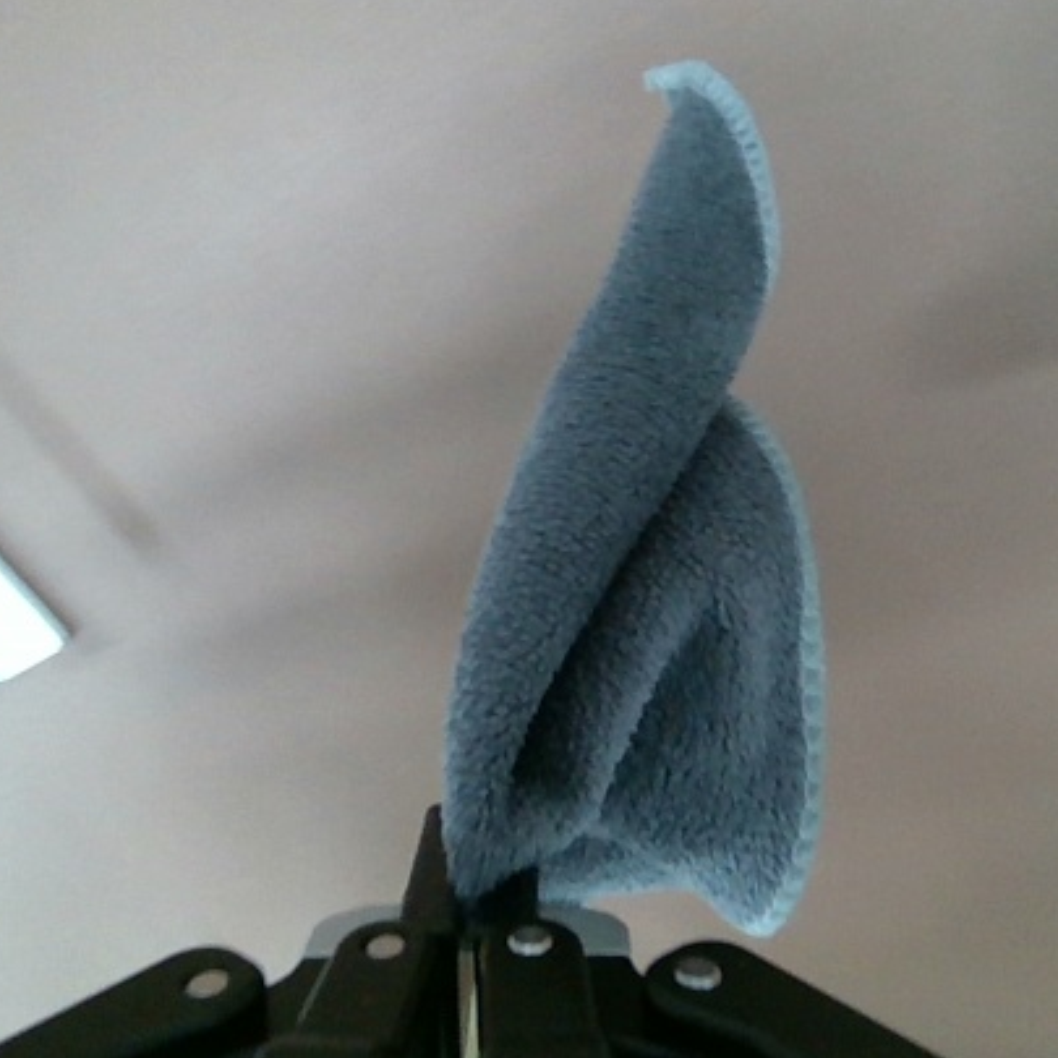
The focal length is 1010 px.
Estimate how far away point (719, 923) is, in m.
0.639
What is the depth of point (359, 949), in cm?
11.6
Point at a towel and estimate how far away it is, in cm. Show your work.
Location: (636, 717)
Opposite edges: (625, 891), (680, 64)
Apparent span = √((680 - 625)² + (891 - 64)²) = 829 px
True span ≈ 11.8 cm
Distance from the camera = focal length · true span / apparent span = 1010 · 11.8 / 829 = 14.4 cm
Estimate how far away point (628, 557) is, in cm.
14.3
